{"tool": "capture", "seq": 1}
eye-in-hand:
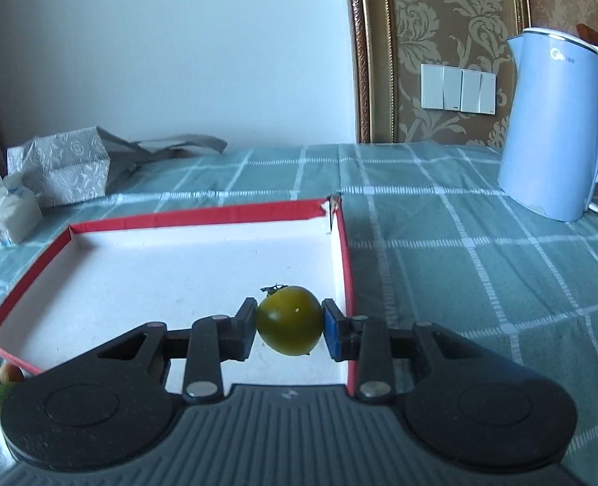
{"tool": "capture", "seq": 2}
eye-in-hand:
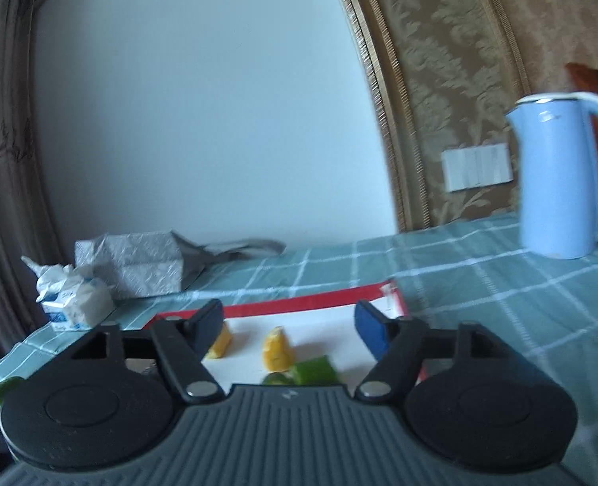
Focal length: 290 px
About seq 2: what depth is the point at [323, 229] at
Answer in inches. Its depth is about 28.8 inches.
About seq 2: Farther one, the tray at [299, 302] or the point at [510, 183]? The point at [510, 183] is deeper.
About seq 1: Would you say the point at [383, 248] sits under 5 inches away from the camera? Nope
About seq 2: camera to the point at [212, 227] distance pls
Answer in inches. Depth: 31.0 inches.
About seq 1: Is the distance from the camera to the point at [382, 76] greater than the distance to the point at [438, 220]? Yep
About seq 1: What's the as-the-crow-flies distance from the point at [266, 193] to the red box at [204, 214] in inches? Just about 4.1 inches.
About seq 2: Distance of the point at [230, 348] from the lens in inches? Estimated at 12.4 inches.
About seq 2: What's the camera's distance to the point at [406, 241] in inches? I'd estimate 20.6 inches.
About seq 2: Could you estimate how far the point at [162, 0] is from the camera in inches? 23.5 inches.
